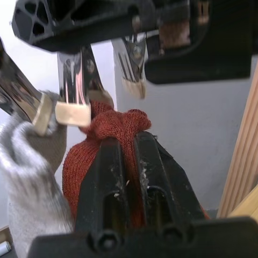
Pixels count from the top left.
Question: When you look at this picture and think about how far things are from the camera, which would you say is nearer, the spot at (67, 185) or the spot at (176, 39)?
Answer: the spot at (176, 39)

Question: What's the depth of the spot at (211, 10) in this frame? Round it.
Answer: around 0.06 m

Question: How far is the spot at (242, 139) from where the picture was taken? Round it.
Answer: around 0.35 m

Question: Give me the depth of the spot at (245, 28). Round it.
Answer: around 0.07 m

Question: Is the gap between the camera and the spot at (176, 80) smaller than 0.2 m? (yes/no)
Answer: yes

